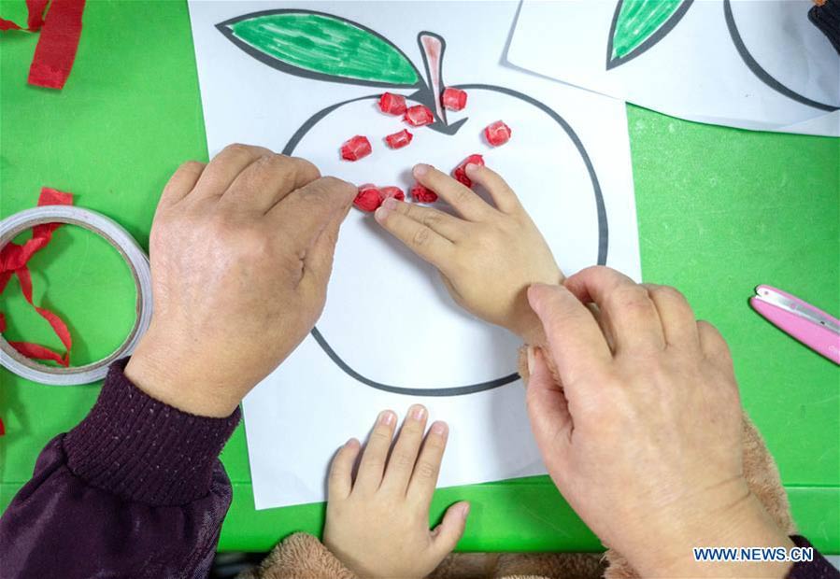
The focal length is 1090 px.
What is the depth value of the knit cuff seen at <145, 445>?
0.495m

